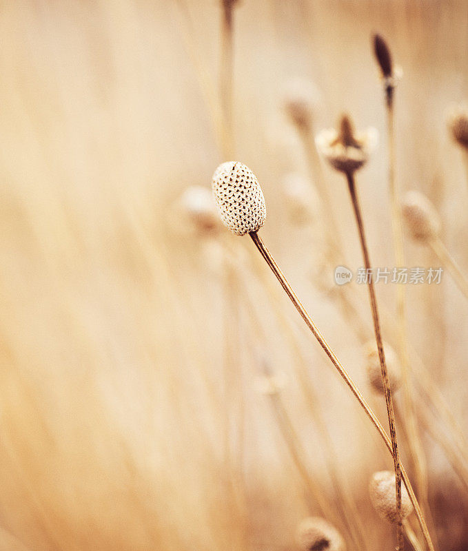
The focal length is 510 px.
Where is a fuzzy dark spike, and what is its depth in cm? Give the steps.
Position in the image: (382, 55)
Endpoints: (376, 34), (389, 76)
Size in pixels = sqrt((389 - 376)^2 + (76 - 34)^2) = 44 px
Real size: about 1.0 cm
Depth = focal length * real size / size in pixels = 510 * 1.0 / 44 = 11.6 cm
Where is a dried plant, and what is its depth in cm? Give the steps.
Position in the image: (398, 251)
Endpoints: (377, 34), (425, 510)
Size in pixels = sqrt((425 - 377)^2 + (510 - 34)^2) = 478 px
Real size: about 12.8 cm
Depth = focal length * real size / size in pixels = 510 * 12.8 / 478 = 13.7 cm
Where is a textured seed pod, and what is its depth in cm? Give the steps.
Position in the image: (238, 198)
Endpoints: (226, 162), (250, 231)
Size in pixels = sqrt((250 - 226)^2 + (231 - 162)^2) = 73 px
Real size: about 1.5 cm
Depth = focal length * real size / size in pixels = 510 * 1.5 / 73 = 10.5 cm
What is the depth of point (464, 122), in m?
0.148
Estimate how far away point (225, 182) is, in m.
0.103
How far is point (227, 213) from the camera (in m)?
0.103
